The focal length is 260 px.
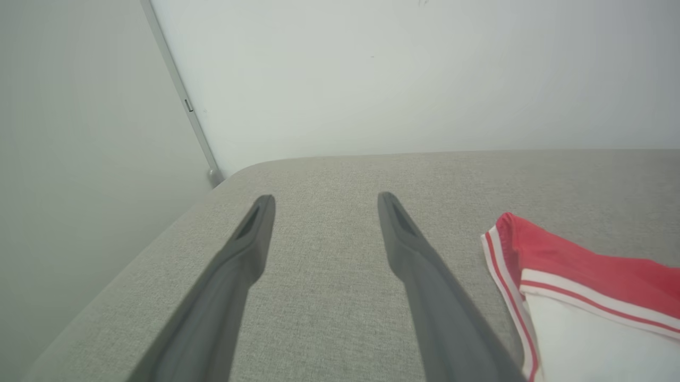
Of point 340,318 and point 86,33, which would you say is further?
point 86,33

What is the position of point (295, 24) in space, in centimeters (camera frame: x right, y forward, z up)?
(-10.8, 61.2, 37.5)

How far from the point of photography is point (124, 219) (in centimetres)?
61.4

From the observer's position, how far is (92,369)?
21.5cm

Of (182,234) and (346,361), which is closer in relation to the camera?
(346,361)

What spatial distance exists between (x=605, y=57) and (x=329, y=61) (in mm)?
572

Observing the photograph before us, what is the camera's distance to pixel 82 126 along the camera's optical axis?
52.7 centimetres

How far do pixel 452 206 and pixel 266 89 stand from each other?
1.955 feet

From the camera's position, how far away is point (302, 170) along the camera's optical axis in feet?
1.59

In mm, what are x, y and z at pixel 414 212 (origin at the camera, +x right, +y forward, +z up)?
(90, 317, -37)

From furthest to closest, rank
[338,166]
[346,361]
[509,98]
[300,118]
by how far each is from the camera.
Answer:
[300,118], [509,98], [338,166], [346,361]

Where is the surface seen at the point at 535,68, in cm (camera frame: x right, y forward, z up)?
(40.5, 52.8, 23.8)

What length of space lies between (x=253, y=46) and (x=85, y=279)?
66.3cm

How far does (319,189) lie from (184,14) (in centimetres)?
64.8

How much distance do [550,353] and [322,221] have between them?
24.0cm

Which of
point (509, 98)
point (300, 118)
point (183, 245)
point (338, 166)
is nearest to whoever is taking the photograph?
point (183, 245)

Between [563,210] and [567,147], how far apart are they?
1.376ft

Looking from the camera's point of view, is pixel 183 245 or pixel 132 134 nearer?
pixel 183 245

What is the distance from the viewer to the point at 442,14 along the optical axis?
528 millimetres

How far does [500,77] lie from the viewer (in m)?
0.55

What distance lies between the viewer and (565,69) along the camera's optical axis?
1.686 ft

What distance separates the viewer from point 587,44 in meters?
0.48

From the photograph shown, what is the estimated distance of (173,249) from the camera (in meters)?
0.34
